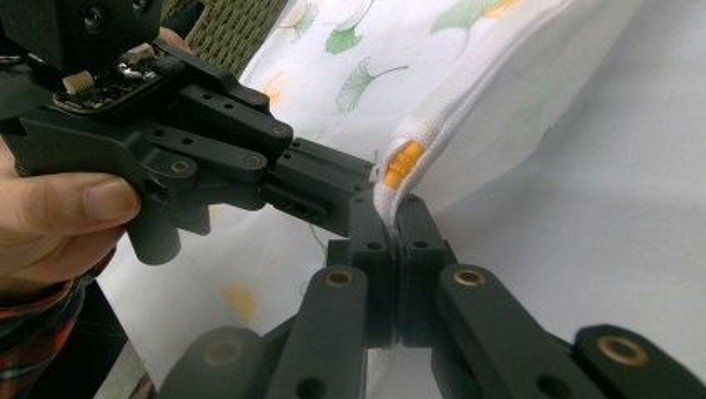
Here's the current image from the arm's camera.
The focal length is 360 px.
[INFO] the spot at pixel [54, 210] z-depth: 114 mm.
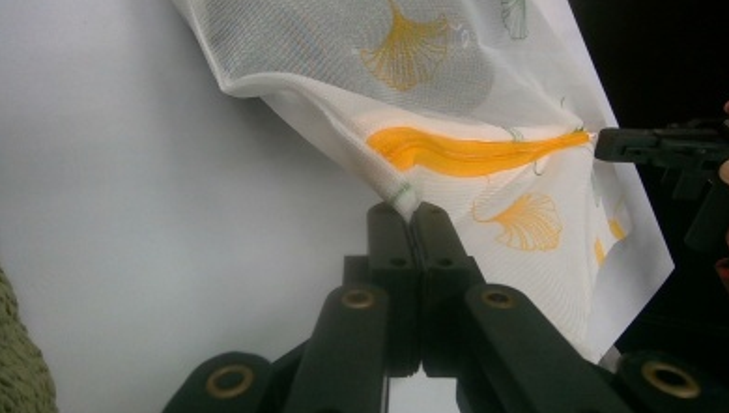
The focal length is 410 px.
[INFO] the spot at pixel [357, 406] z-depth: 49 mm.
